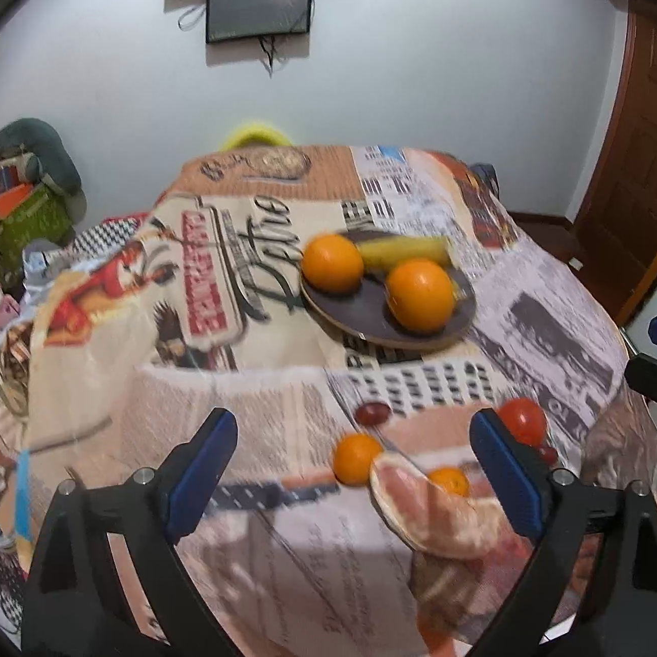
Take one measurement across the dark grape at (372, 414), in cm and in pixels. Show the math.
Real size ≈ 3.0 cm
Endpoints: (353, 417), (392, 412)
Size in pixels = √((392 - 353)² + (417 - 412)²) = 39 px
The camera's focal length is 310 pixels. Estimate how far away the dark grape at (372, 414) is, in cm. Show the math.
Distance from the camera = focal length × real size / size in pixels = 310 × 3.0 / 39 = 23.8 cm
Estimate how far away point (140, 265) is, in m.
0.31
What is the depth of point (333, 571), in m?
0.15
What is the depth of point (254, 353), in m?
0.27
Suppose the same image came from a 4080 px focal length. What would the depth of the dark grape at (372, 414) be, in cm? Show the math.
Distance from the camera = focal length × real size / size in pixels = 4080 × 3.0 / 39 = 313.8 cm
